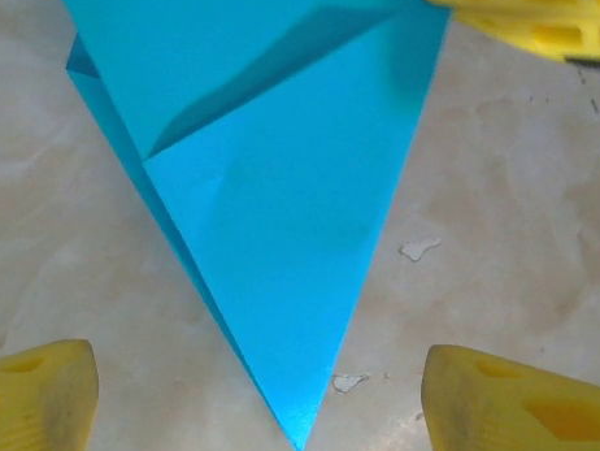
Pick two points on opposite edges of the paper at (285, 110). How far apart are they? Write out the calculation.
True size ≈ 9.0 cm
Edge pixels: (124, 166), (434, 60)
Size in the image = sqrt((434 - 124)^2 + (166 - 60)^2) = 328 px
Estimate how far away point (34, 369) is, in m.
0.078
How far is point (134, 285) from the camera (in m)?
0.156
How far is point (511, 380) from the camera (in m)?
0.075
